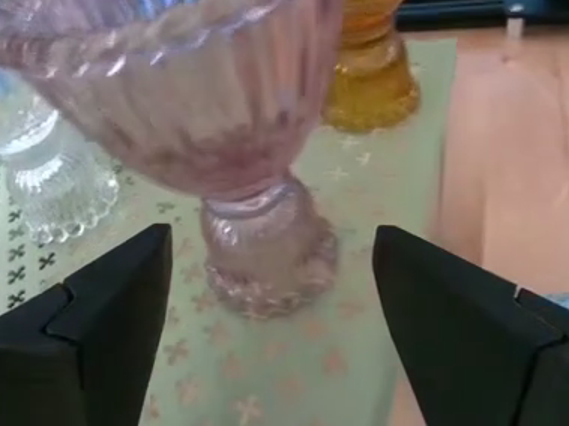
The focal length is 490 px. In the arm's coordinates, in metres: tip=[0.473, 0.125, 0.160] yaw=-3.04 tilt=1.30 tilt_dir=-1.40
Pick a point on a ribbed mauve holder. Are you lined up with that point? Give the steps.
Ribbed mauve holder: pixel (167, 30)
Going straight down, the gripper lands at: (271, 245)
Error right in the image ~ -0.004 m
Error up in the image ~ -0.010 m, ignoring height (the point only appears above the landing spot because of the viewpoint)
Image right, in the arm's axes = (cos(yaw), sin(yaw)) = (cos(-3.04), sin(-3.04)) = (-0.995, -0.101)
Image up, in the arm's axes = (-sin(yaw), cos(yaw)) = (0.101, -0.995)
Move = error right * image right + error up * image up = -0.004 * (-0.995, -0.101) + (-0.010) * (0.101, -0.995) = (0.003, 0.010) m
New position = tip + move = (0.473, 0.125) + (0.003, 0.010) = (0.476, 0.135) m
Distance to move = sqrt(0.003**2 + 0.010**2) = 0.010 m
Lined up (within 0.02 m)? 0.010 < 0.02, so yes
